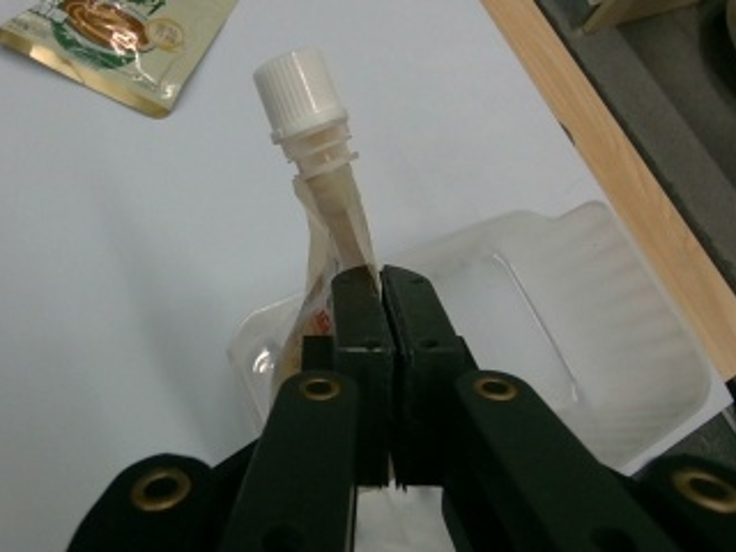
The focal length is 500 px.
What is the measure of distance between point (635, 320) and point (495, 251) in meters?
0.10

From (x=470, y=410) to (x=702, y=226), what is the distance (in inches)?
60.64

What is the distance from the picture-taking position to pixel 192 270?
306mm

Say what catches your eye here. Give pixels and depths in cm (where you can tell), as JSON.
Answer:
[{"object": "white cap", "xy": [300, 93], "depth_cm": 9.7}, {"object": "spout", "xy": [330, 217]}]

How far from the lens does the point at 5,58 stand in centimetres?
31.7

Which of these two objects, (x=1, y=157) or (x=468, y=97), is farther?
(x=468, y=97)

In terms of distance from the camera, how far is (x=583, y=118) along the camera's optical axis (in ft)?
1.59

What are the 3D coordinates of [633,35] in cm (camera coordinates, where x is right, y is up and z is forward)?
(79.3, 72.1, 154.7)

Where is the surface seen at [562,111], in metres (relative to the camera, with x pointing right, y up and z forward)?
(0.181, 0.154, 0.480)

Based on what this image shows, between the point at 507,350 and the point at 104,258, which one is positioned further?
the point at 507,350

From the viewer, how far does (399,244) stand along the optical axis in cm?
35.7

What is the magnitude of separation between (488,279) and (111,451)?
0.27 metres

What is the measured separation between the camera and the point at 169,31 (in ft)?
1.15

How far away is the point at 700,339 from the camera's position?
43.5cm

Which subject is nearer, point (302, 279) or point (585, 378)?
point (302, 279)

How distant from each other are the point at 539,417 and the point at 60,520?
272 mm

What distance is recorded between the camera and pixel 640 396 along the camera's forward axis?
31.8 centimetres

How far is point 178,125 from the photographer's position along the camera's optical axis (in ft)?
1.11
